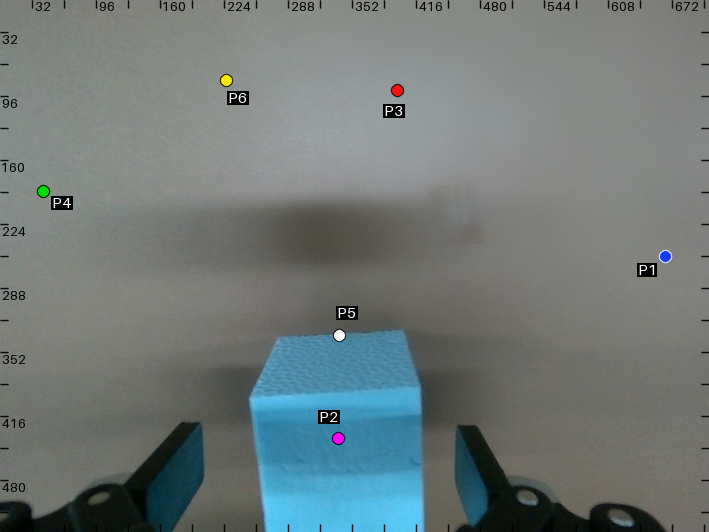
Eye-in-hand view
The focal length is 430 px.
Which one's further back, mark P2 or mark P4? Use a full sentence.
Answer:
Between mark P2 and mark P4, the one lying at greater depth is mark P4.
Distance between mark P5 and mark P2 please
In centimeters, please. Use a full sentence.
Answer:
Going straight from mark P5 to mark P2 covers 6.6 cm.
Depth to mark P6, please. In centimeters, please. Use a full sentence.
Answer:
The depth of mark P6 is 18.1 cm.
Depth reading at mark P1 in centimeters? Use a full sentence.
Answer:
The estimated depth of mark P1 from the camera is 20.1 cm.
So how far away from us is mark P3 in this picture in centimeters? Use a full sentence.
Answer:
The range from the camera to mark P3 is 18.3 cm.
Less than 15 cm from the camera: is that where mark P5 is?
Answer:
no
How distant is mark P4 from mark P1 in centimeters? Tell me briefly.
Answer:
Straight-line distance, mark P1 to mark P4: 28.7 cm.
